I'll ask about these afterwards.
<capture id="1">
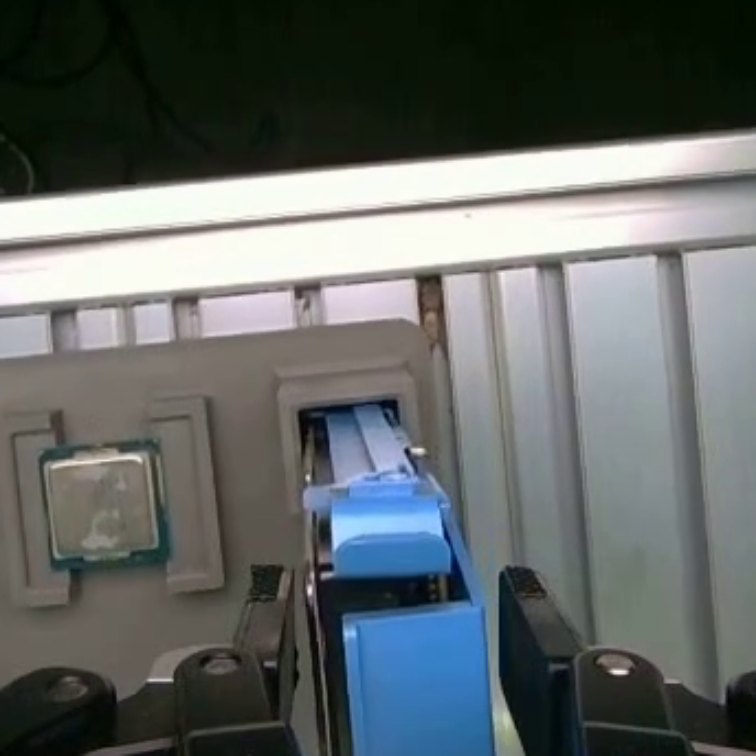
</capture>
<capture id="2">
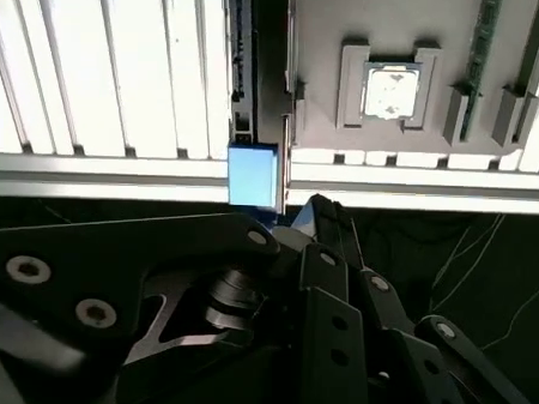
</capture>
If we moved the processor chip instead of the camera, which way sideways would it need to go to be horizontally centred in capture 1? right
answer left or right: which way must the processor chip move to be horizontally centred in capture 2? left
